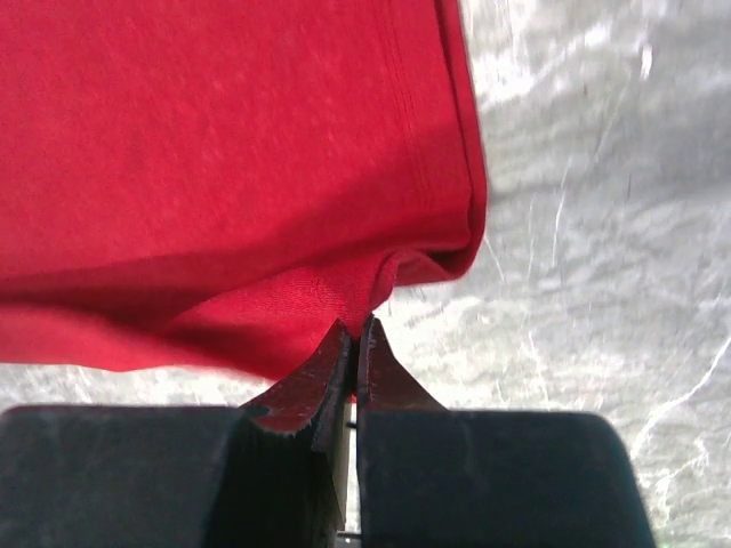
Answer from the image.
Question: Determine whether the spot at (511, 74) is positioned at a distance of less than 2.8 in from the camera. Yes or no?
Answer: No

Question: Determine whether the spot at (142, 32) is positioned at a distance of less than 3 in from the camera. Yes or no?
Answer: No

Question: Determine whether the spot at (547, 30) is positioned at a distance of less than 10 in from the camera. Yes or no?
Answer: Yes

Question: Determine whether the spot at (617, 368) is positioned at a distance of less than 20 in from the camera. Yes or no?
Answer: Yes

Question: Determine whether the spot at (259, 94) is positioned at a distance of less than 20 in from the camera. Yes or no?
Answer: Yes

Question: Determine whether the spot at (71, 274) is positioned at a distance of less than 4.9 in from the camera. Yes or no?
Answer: No

